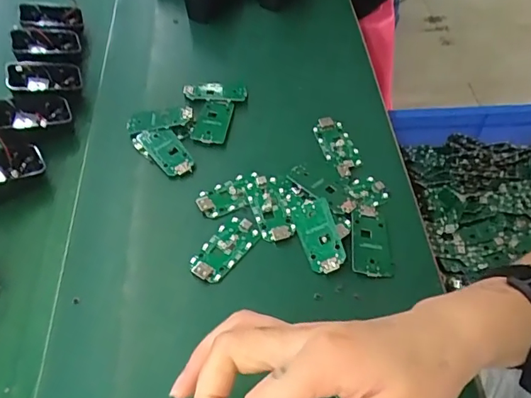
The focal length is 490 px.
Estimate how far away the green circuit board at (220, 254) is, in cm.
39.3
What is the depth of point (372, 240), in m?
0.392
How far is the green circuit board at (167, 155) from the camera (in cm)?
45.4
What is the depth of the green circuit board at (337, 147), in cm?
46.1
